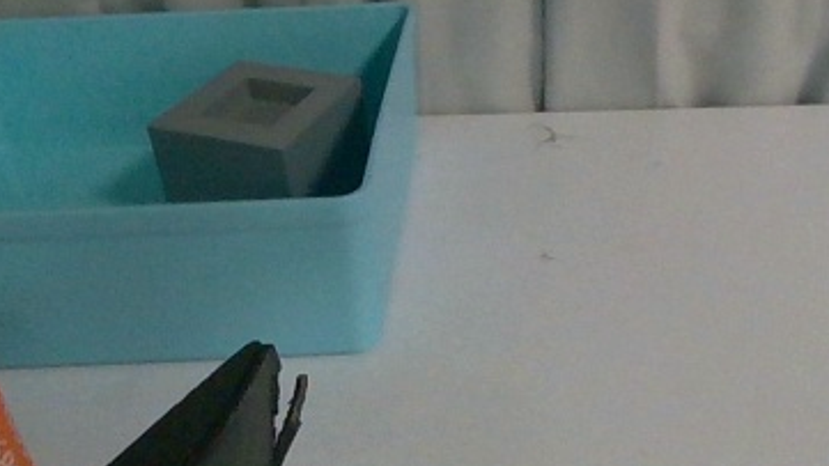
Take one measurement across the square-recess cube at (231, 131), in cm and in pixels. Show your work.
Physical span ≈ 11.8 cm
Edge pixels: (150, 136), (361, 124)
Span in the image = √((361 − 150)² + (136 − 124)²) = 211 px
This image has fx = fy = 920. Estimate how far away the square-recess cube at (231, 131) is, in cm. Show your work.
Distance = focal length × physical span ÷ span in the image = 920 × 11.8 ÷ 211 = 51.5 cm
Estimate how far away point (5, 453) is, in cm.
36.0
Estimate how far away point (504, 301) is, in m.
0.508
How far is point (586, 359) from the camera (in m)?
0.468
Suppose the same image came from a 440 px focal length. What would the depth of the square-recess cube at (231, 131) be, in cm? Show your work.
Distance = focal length × physical span ÷ span in the image = 440 × 11.8 ÷ 211 = 24.6 cm
